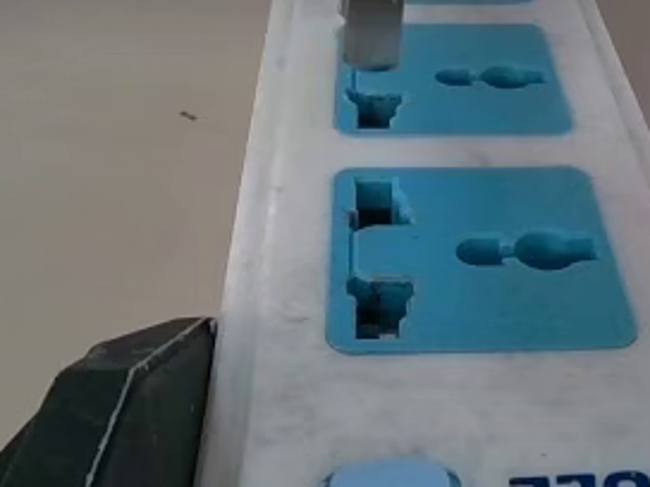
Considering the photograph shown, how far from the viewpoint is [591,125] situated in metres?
0.123

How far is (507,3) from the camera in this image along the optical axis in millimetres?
148

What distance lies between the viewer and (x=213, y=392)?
92 millimetres

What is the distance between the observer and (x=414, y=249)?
103 mm

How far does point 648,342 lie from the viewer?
0.304ft

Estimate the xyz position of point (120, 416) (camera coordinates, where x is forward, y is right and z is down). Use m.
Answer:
(0.073, -0.015, 0.013)

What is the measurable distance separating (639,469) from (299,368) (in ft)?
0.108

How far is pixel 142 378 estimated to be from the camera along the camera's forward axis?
0.079 metres

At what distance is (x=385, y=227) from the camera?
0.348 ft

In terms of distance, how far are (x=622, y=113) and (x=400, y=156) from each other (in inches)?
1.34

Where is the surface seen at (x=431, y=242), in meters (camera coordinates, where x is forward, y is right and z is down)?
(0.104, 0.012, 0.000)

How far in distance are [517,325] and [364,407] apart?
0.019m

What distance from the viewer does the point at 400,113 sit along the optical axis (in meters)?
0.123

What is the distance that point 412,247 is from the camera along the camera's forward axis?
10.3cm

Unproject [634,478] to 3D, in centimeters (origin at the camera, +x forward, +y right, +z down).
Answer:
(8.0, 2.7, 2.1)
